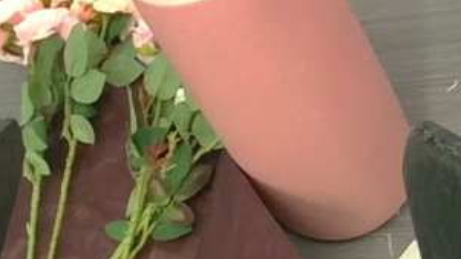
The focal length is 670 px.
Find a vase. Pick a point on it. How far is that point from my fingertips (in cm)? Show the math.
Where the fingertips would meet: at (207, 136), depth ~ 14.9 cm
Vase: at (267, 63), depth ~ 32.2 cm
Ahead = object depth - fingertip depth = 32.2 - 14.9 = 17.3 cm
Right of the fingertips ~ 2.6 cm
Down from the fingertips ~ -1.4 cm
Total distance = sqrt(ahead**2 + right**2 + down**2) = sqrt(17.3**2 + 2.6**2 + (-1.4)**2) = 17.6 cm
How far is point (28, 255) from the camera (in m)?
0.572
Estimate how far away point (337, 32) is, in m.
0.345
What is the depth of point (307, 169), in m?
0.394
